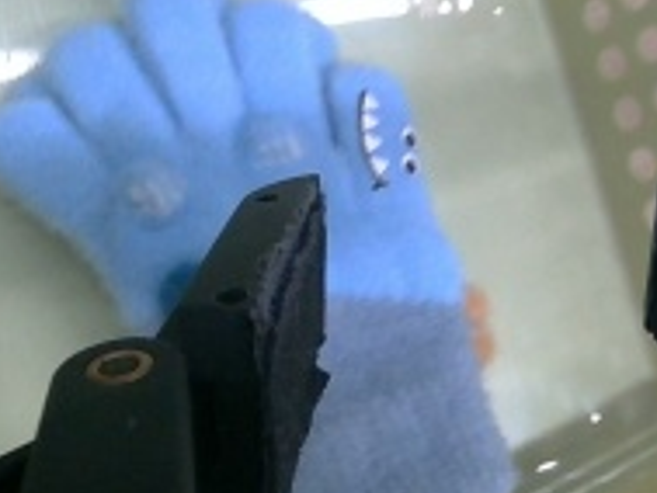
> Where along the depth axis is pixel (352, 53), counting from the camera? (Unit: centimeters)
That's 20.2 centimeters.
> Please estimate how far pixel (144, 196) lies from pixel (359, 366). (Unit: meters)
Around 0.056 meters, point to point.
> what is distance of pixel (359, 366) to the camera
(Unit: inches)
6.4 inches or so.
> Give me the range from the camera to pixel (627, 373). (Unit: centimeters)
Somewhere near 21.8 centimeters.
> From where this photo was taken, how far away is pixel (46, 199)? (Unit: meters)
0.157 meters or so.
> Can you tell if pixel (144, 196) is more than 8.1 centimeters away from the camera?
yes
